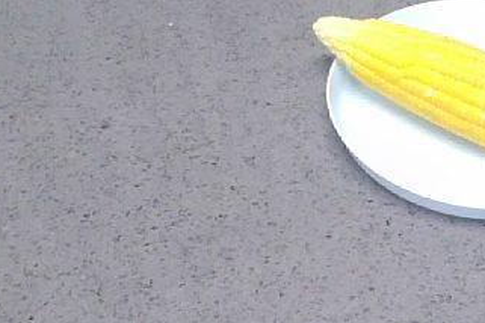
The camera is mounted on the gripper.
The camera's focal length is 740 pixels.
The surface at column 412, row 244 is 0.00 metres above the work surface.
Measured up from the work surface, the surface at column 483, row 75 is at 0.05 metres.
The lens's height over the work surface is 0.30 metres.
